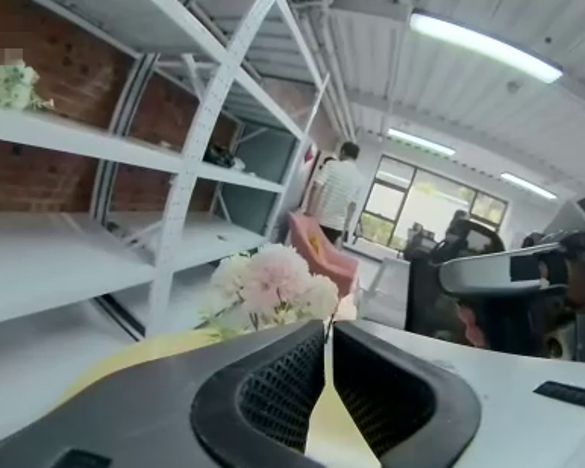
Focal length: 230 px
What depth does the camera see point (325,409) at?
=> About 38.0 cm from the camera.
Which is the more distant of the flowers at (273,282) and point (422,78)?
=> Point (422,78) is the farther one.
